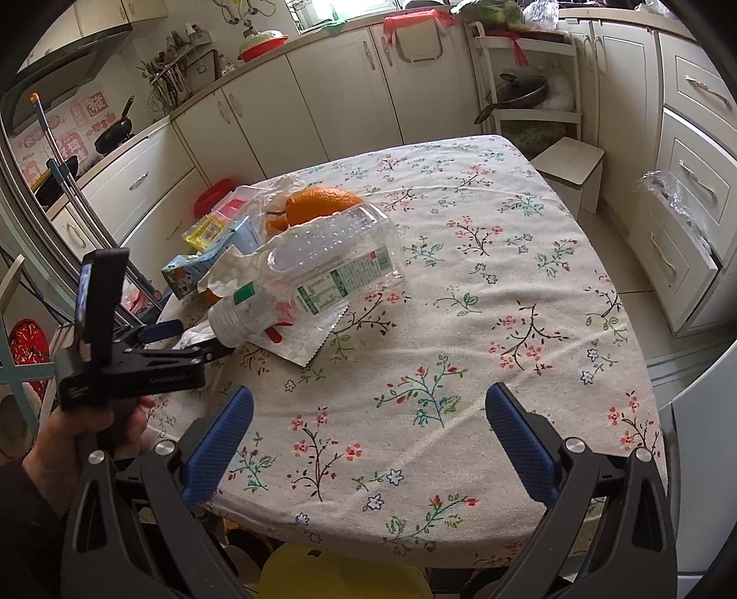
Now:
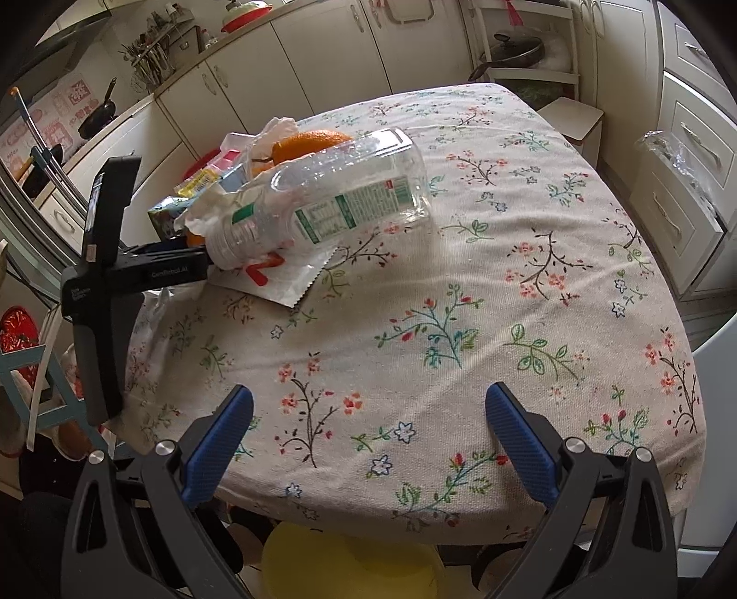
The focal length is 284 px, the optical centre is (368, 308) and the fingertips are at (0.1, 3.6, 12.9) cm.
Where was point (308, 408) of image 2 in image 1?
[317, 453]
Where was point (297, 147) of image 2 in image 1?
[309, 206]
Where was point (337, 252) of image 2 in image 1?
[344, 317]
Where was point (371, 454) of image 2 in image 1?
[367, 492]
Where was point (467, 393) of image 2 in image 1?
[447, 448]
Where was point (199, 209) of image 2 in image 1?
[219, 271]
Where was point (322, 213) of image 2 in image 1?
[319, 287]
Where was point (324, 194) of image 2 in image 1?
[321, 270]
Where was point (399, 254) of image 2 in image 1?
[398, 324]
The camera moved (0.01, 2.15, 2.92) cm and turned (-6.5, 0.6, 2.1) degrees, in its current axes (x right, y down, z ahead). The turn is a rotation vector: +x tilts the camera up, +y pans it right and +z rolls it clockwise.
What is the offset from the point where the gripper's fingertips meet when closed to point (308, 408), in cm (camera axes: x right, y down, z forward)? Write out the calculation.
Same point in image 1: (317, 453)
Lens distortion: too large to triangulate
Depth ≈ 13.8 cm
Right of the camera ≈ -3.1 cm
Down from the camera ≈ 5.2 cm
From the fingertips = (right, down, depth) − fingertips = (-3.1, 5.2, 13.8) − (0.1, 3.6, 12.9) = (-3.2, 1.6, 0.9) cm
Would closing now pinch that exact spot? maybe
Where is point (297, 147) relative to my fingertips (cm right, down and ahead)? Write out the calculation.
Same point in image 1: (309, 206)
Lens distortion: too large to triangulate
Depth ≈ 25.2 cm
Right of the camera ≈ -7.3 cm
Down from the camera ≈ -16.7 cm
From the fingertips = (right, down, depth) − fingertips = (-7.3, -16.7, 25.2) − (0.1, 3.6, 12.9) = (-7.4, -20.3, 12.3) cm
Would closing now pinch that exact spot? no
